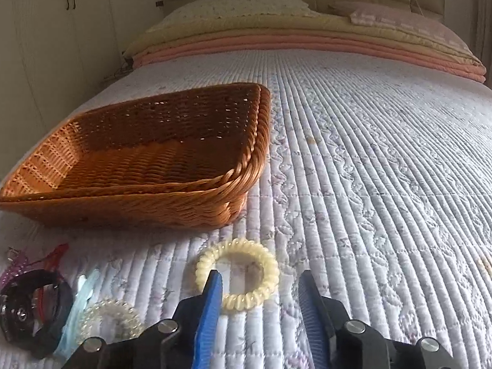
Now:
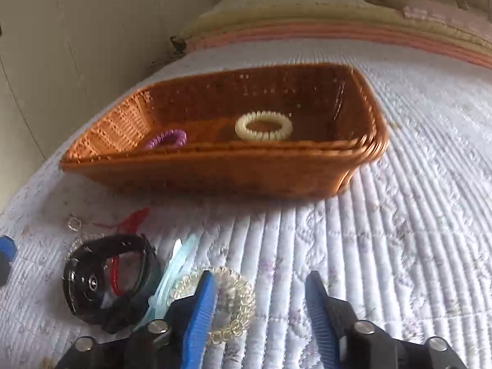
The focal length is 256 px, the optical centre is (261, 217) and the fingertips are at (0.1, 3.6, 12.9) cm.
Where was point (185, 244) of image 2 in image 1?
[89, 279]
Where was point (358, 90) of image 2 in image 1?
[256, 112]
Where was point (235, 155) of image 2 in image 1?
[129, 197]
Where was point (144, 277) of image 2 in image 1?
[57, 309]
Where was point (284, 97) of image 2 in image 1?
[197, 121]
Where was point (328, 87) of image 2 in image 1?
[239, 108]
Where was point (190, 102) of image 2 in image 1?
[113, 130]
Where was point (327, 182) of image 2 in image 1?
[209, 215]
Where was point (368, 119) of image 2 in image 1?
[248, 147]
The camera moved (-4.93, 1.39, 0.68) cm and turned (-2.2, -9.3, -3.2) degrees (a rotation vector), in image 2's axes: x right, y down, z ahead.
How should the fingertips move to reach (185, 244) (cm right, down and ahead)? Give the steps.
In image 1: (89, 279)
Lens distortion: too large to triangulate
Estimated depth: about 15.9 cm
Right of the camera: about -4.9 cm
Down from the camera: about 1.7 cm
Offset = (right, down, depth) - fingertips = (-4.9, 1.7, 15.9) - (0.1, 3.6, 12.9) = (-5.0, -1.9, 3.0) cm
Would the fingertips close on that exact spot? no
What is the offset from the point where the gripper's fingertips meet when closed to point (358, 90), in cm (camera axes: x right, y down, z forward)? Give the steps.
In image 1: (256, 112)
Lens distortion: too large to triangulate
Estimated depth: about 18.1 cm
Right of the camera: about 8.0 cm
Down from the camera: about -10.5 cm
Offset = (right, down, depth) - fingertips = (8.0, -10.5, 18.1) - (0.1, 3.6, 12.9) = (7.9, -14.1, 5.2) cm
Would the fingertips close on that exact spot? no
